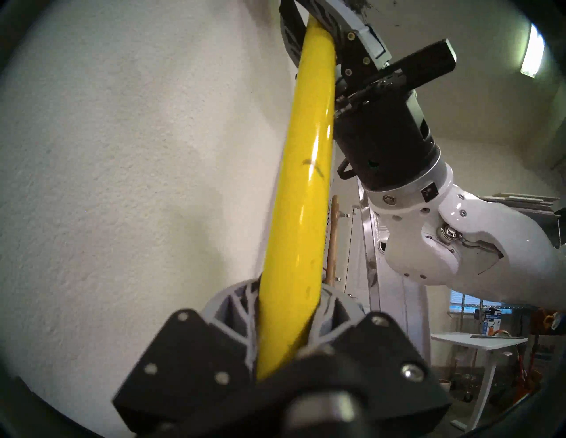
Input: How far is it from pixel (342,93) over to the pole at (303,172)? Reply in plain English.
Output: 98 mm or so.
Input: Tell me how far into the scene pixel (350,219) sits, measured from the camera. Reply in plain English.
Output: The depth is 2940 mm.
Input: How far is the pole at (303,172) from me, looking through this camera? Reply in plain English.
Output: Close to 101 mm.
